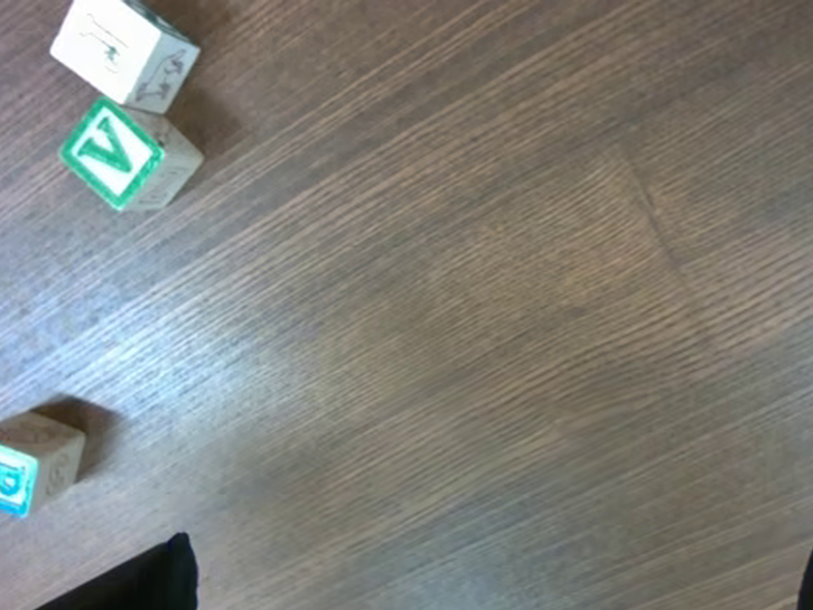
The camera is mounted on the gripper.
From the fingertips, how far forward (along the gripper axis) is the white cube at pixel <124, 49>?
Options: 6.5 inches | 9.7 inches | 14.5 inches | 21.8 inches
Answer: 6.5 inches
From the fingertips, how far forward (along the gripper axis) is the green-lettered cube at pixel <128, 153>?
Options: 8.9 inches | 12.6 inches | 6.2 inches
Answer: 6.2 inches
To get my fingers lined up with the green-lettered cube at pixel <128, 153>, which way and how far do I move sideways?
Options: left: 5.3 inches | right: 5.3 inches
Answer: left: 5.3 inches
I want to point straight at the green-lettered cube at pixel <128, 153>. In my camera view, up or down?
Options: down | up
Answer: up
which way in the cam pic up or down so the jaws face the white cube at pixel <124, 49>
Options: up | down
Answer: up
